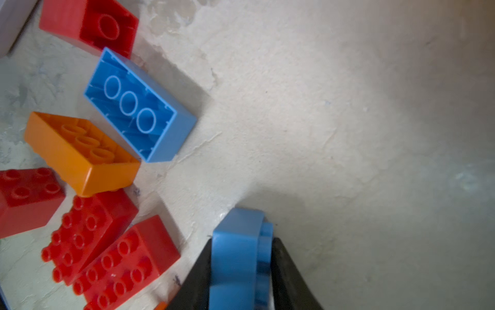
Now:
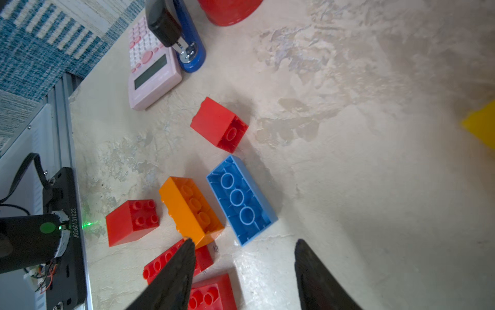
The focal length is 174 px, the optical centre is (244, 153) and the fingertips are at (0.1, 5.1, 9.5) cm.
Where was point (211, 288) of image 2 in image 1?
[129, 234]
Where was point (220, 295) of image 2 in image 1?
[144, 240]
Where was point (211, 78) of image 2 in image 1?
out of view
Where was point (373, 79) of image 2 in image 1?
out of view
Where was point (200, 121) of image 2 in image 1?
[54, 18]
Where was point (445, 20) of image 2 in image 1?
out of view
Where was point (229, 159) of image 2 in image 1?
[107, 55]
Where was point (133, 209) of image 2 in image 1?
[5, 180]
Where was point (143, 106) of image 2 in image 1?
[3, 50]
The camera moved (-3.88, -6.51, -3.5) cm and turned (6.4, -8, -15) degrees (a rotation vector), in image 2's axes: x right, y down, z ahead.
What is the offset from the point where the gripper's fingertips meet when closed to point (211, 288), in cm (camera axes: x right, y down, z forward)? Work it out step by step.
In image 1: (129, 234)
Lens distortion: small
Corrected for the turn = (129, 234) rotated by (-6.4, 8, 15) degrees = (138, 221)
Shift in x = 138 - 211 = -73 px
Pixels from centre = 138 - 244 = -106 px
Depth = (focal length · move right - pixels from centre · move ahead) / shift = (174 · (-3.88) - (-106) · (-3.5)) / (-73) = (-675.12 - 371) / (-73) = -1046.12 / (-73) = 14.3 cm
Right of the camera ≈ -2.7 cm
Down from the camera ≈ 10.3 cm
Offset = (right, down, depth) - fingertips = (-2.7, 10.3, 14.3) - (0.1, 5.1, 9.5) = (-2.8, 5.2, 4.8) cm
Between the fingers? no
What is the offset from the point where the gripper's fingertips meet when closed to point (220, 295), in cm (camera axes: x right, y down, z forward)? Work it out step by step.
In image 1: (144, 240)
Lens distortion: small
Corrected for the turn = (144, 240) rotated by (-6.4, 8, 15) degrees = (149, 232)
Shift in x = 149 - 220 = -71 px
Pixels from centre = 149 - 244 = -95 px
Depth = (focal length · move right - pixels from centre · move ahead) / shift = (174 · (-3.88) - (-95) · (-3.5)) / (-71) = (-675.12 - 332.5) / (-71) = -1007.62 / (-71) = 14.2 cm
Right of the camera ≈ -1.9 cm
Down from the camera ≈ 10.8 cm
Offset = (right, down, depth) - fingertips = (-1.9, 10.8, 14.2) - (0.1, 5.1, 9.5) = (-2.0, 5.7, 4.7) cm
Between the fingers? no
